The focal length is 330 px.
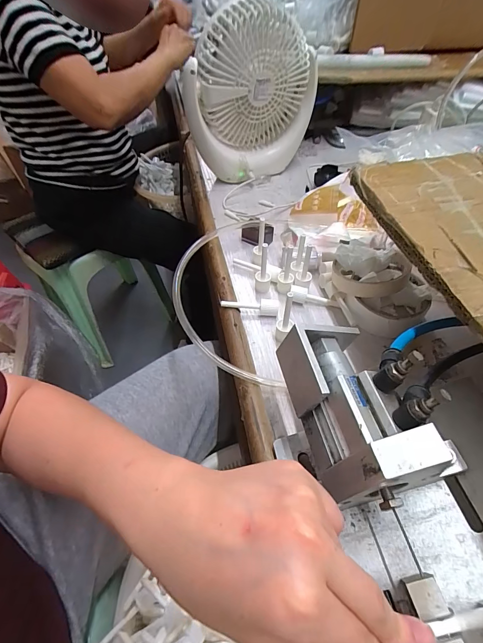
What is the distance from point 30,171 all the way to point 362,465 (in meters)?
0.88

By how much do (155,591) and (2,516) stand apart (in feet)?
0.56

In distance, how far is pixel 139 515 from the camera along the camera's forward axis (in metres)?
0.16

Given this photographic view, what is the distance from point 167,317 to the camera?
1331mm

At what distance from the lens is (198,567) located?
0.13m

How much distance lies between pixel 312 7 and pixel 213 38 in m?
0.26

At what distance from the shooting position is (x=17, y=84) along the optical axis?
0.64 meters

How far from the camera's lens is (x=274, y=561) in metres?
0.12

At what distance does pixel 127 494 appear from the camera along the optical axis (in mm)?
169

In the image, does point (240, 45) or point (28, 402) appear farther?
point (240, 45)

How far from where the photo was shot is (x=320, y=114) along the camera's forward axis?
767mm

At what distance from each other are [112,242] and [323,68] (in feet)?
1.99

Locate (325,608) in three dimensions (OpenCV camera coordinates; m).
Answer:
(0.031, 0.108, 0.116)

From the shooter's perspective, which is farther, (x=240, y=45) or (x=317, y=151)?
(x=317, y=151)

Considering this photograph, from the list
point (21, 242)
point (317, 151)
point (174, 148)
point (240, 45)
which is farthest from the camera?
point (174, 148)

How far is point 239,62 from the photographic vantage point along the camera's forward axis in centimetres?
43.7

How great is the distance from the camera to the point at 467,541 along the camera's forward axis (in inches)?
7.46

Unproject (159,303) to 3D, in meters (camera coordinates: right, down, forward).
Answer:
(-0.336, -0.070, 1.359)

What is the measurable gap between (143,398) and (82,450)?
0.567ft

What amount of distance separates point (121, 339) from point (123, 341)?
1.5 centimetres

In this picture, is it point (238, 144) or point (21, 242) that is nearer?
point (238, 144)

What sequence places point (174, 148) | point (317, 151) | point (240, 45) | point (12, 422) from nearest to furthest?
point (12, 422), point (240, 45), point (317, 151), point (174, 148)

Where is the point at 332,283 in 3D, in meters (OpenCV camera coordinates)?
(0.107, -0.044, 0.386)
